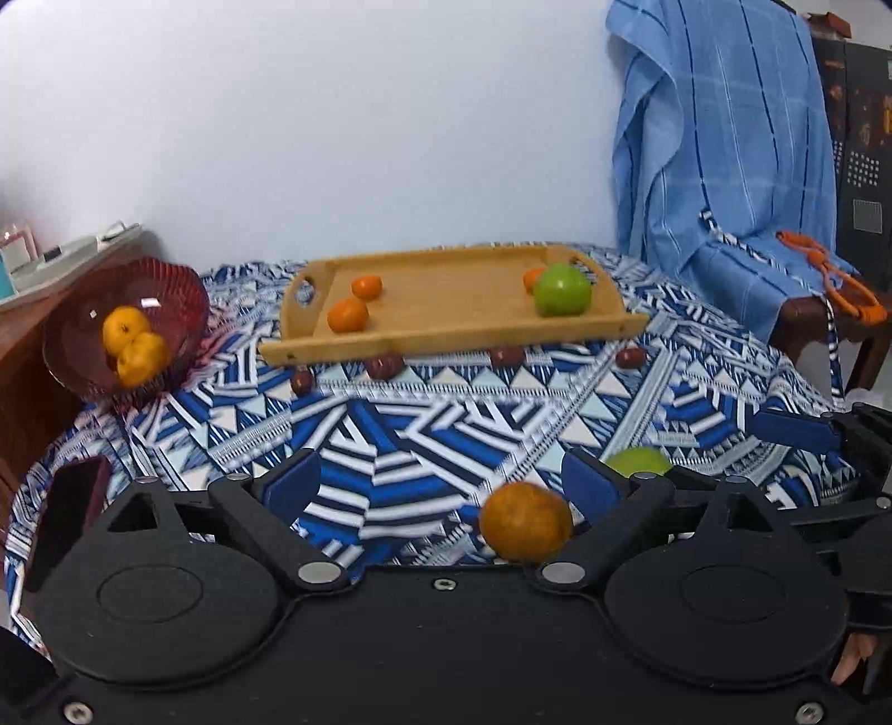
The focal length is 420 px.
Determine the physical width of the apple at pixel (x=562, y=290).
~0.057m
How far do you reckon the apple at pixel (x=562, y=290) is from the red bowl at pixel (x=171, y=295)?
~0.448m
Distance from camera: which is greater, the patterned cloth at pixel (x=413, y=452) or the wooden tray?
The wooden tray
